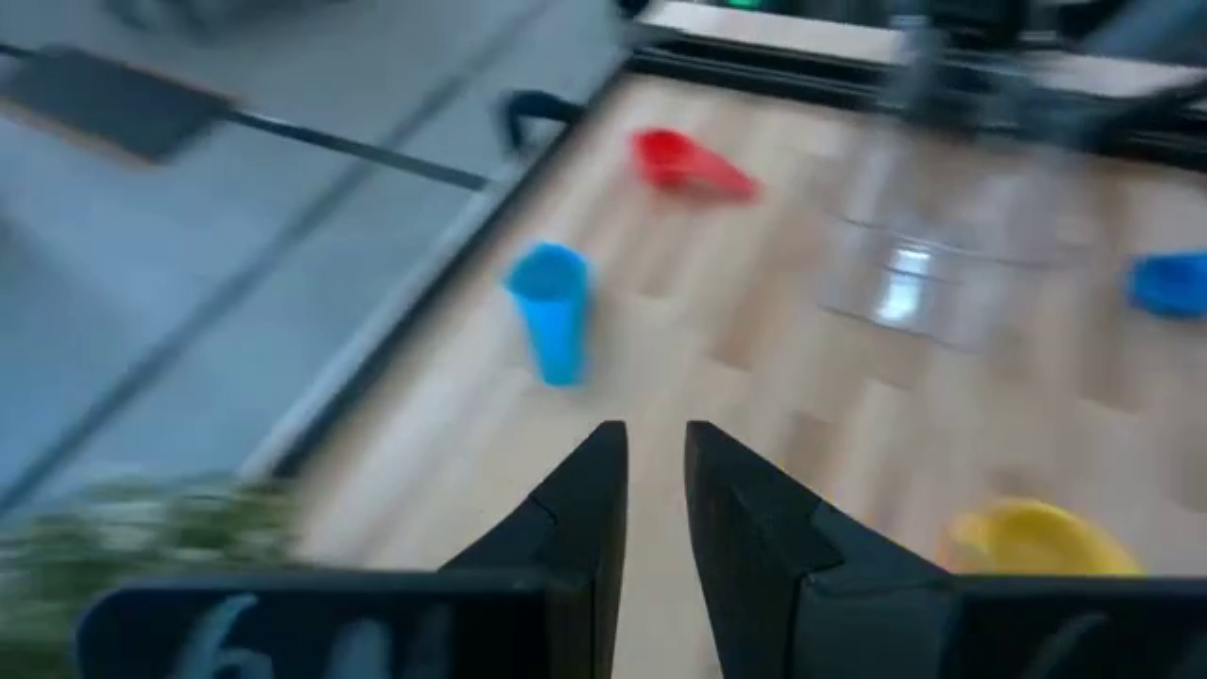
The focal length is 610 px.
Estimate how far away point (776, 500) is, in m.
0.075
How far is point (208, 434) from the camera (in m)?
1.534
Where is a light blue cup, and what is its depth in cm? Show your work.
Position in the image: (551, 312)
Opposite edges: (519, 314), (587, 314)
Size in the image = 587 - 519 = 68 px
Real size ~ 5.6 cm
Distance = focal length * real size / size in the image = 610 * 5.6 / 68 = 50.2 cm
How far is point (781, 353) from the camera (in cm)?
49.6
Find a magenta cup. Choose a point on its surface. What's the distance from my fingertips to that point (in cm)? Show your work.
Where the fingertips would meet: at (664, 451), depth ~ 11.0 cm
Magenta cup: at (689, 163), depth ~ 60.6 cm
Forward = object depth - fingertip depth = 60.6 - 11.0 = 49.6 cm
Right of the fingertips ~ 7.1 cm
Down from the fingertips ~ -19.9 cm
Straight-line distance = sqrt(forward**2 + right**2 + down**2) = sqrt(49.6**2 + 7.1**2 + (-19.9)**2) = 53.9 cm
